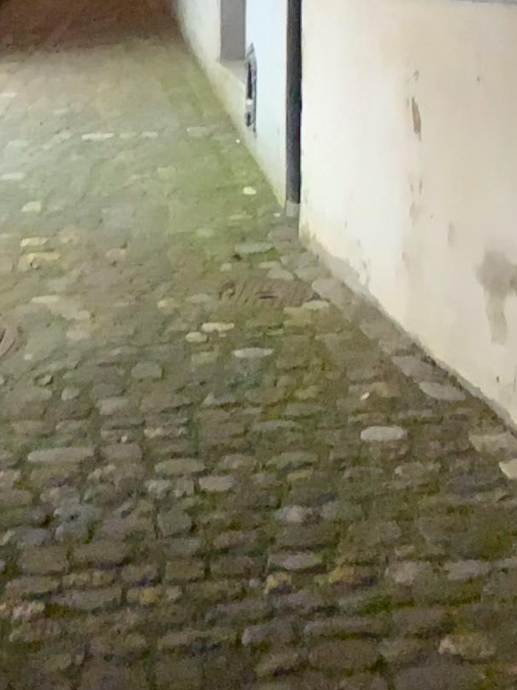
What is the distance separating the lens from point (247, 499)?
2561 millimetres

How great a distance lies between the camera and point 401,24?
322 cm

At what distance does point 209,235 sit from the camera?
4121 mm

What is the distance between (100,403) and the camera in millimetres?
2969

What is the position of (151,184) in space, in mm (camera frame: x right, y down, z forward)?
(-368, -550, 4653)

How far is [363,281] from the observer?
3.66 meters

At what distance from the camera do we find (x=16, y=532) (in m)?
2.44

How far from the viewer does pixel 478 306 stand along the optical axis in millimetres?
2960

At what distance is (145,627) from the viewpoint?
2163 mm

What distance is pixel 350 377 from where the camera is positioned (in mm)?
3114
